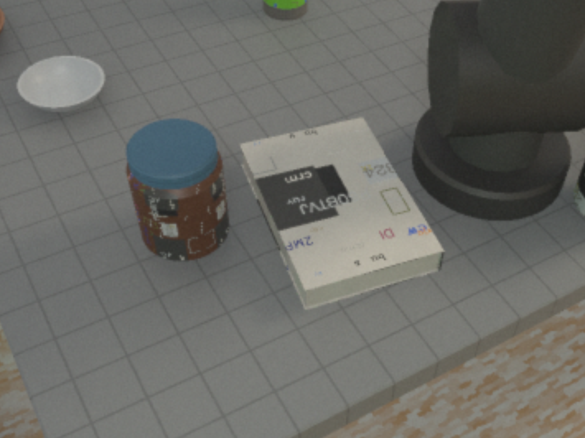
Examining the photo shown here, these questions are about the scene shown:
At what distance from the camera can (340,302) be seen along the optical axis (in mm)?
616

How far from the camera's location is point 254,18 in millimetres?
880

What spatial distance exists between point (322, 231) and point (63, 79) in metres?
0.330

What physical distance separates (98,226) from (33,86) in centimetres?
19.1

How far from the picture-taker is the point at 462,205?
0.666 metres

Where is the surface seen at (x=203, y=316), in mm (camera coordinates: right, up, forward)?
(-68, -76, 609)

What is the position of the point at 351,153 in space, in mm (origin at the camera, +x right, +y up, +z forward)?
(53, 58, 694)

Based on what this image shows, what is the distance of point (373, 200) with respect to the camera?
656mm

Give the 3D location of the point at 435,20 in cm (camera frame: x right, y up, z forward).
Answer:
(11.9, 16.5, 64.4)

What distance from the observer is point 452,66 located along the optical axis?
1.965 ft

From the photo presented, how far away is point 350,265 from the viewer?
1.994 feet

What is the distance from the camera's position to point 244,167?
717 millimetres

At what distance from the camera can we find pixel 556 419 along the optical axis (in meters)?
1.314

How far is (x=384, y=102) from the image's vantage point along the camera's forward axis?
30.82 inches
